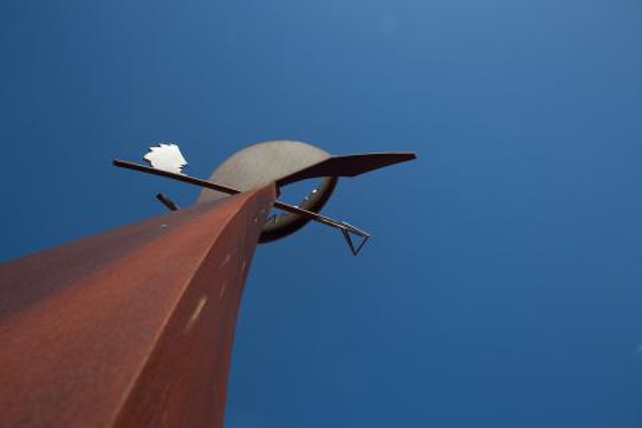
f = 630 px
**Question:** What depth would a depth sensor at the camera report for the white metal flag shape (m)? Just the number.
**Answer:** 4.50

